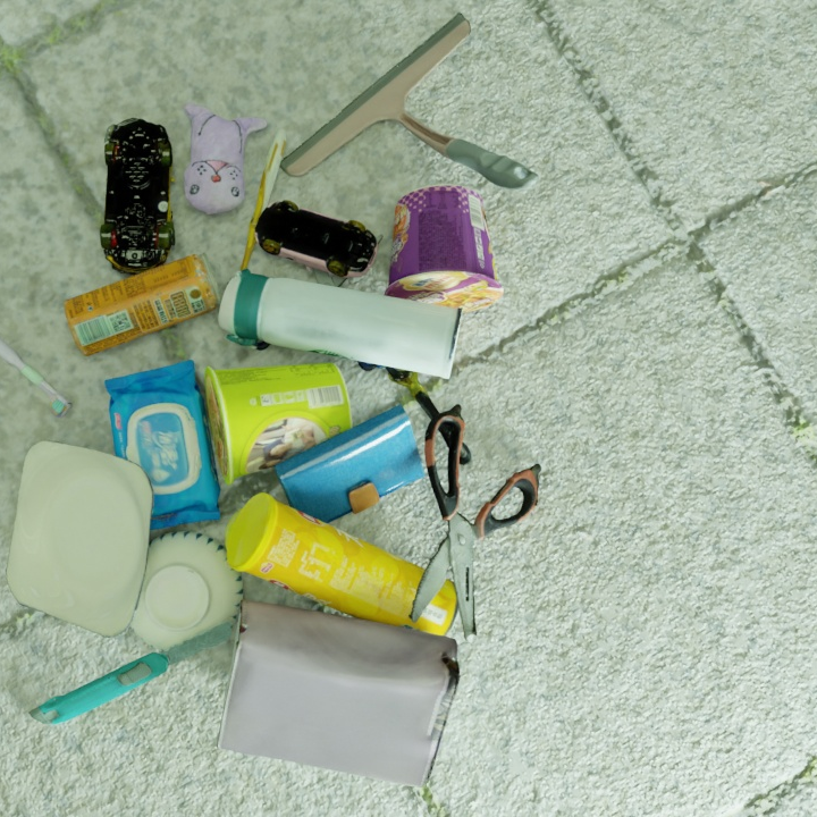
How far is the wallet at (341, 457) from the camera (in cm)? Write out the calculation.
Opposite edges: (289, 501), (415, 439)
Actual size parallel to the image plane ≈ 13.2 cm
Size in pixels = sqrt((415 - 289)^2 + (501 - 439)^2) = 140 px
Focal length ≈ 1040 px
Depth = focal length * actual size / size in pixels = 1040 * 13.2 / 140 = 98.1 cm
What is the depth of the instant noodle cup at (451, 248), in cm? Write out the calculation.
Opposite edges: (443, 186), (444, 306)
Actual size parallel to the image plane ≈ 11.5 cm
Size in pixels = sqrt((444 - 443)^2 + (306 - 186)^2) = 120 px
Depth = focal length * actual size / size in pixels = 1040 * 11.5 / 120 = 99.7 cm
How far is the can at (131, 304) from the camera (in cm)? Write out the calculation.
Opposite edges: (70, 330), (210, 278)
Actual size parallel to the image plane ≈ 14.4 cm
Size in pixels = sqrt((210 - 70)^2 + (330 - 278)^2) = 149 px
Depth = focal length * actual size / size in pixels = 1040 * 14.4 / 149 = 100.5 cm
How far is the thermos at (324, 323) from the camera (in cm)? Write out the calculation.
Opposite edges: (220, 301), (456, 344)
Actual size parallel to the image plane ≈ 22.5 cm
Size in pixels = sqrt((456 - 220)^2 + (344 - 301)^2) = 240 px
Depth = focal length * actual size / size in pixels = 1040 * 22.5 / 240 = 97.5 cm
